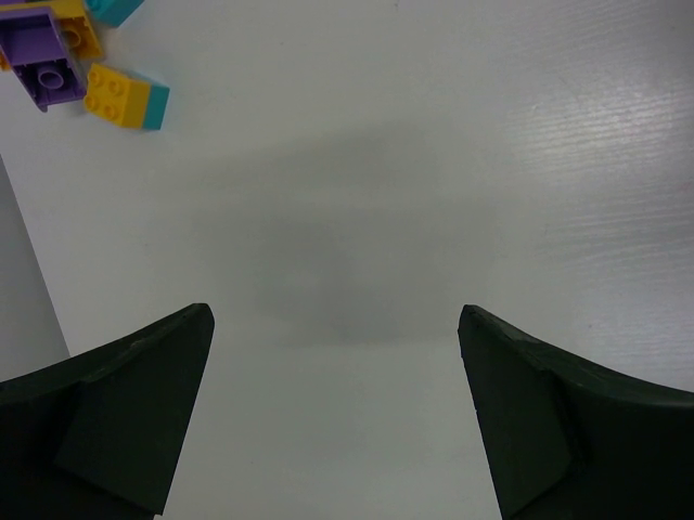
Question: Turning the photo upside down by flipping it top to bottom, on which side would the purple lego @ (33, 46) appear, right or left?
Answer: left

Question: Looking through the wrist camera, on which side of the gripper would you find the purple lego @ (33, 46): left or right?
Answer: left

